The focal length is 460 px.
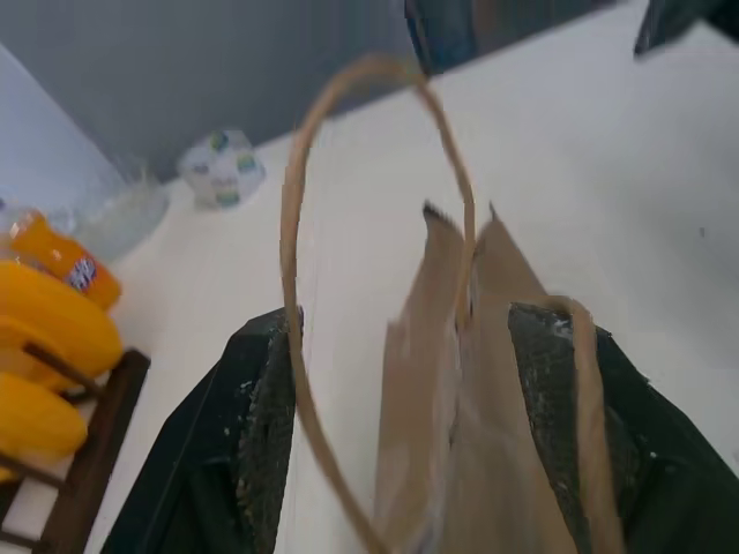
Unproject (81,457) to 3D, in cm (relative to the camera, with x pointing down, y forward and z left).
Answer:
(13.2, 33.0, 21.1)

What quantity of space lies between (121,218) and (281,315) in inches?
21.61

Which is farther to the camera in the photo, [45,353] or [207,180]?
[207,180]

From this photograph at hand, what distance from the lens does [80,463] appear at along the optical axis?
0.327 metres

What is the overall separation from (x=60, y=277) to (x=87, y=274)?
0.030m

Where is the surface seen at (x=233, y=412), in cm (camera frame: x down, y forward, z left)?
(1.9, 6.5, 1.9)

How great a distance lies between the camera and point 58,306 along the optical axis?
0.309m

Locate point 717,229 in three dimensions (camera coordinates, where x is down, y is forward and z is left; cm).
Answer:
(-3.1, 27.1, -21.2)

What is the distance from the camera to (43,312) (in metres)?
0.306

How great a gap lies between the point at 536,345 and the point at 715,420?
0.606 ft

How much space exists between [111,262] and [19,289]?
0.285 m

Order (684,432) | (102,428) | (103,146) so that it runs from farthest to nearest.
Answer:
(103,146), (102,428), (684,432)

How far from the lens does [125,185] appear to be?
61.8 cm

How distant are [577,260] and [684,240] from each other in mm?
62

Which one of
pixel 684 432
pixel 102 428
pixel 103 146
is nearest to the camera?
pixel 684 432

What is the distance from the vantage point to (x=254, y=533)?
0.213 ft

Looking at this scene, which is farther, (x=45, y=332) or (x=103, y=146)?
(x=103, y=146)

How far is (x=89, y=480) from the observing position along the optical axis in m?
0.317

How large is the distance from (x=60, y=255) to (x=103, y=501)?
0.240 metres

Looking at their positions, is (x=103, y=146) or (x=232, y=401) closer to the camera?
(x=232, y=401)

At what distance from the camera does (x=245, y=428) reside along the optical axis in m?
0.063

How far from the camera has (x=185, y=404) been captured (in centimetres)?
6.8

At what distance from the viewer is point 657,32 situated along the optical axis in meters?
0.122
